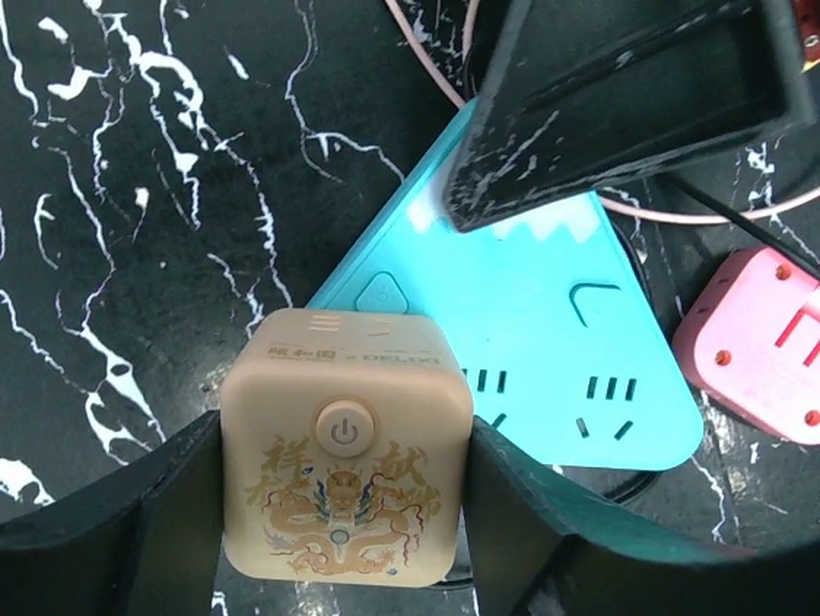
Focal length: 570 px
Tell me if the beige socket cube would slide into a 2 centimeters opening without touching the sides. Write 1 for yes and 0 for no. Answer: 0
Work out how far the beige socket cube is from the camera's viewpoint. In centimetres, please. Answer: 12.1 centimeters
